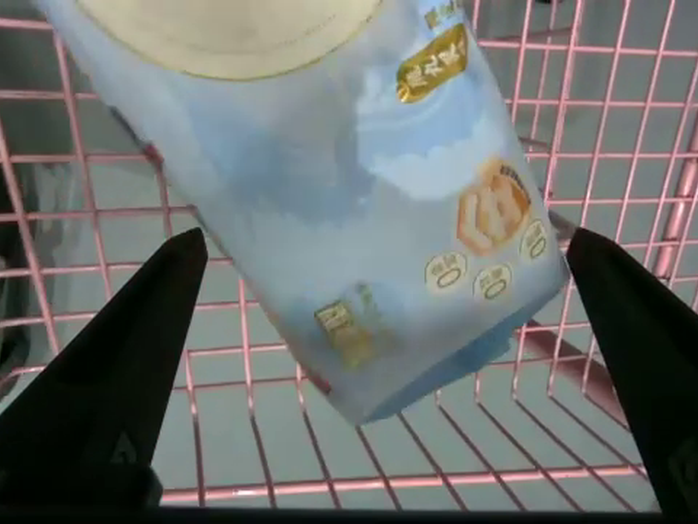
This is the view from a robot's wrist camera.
- the glossy pale-blue pack seen at (x=364, y=219) depth: 0.10 metres
- point (x=304, y=159) distance from viewpoint: 0.09 metres
- point (x=428, y=134) camera depth: 0.09 metres
- farther target (point (x=489, y=335), point (x=399, y=42)): point (x=489, y=335)
- range to point (x=346, y=230): 0.10 metres
- point (x=341, y=316) camera distance: 0.10 metres
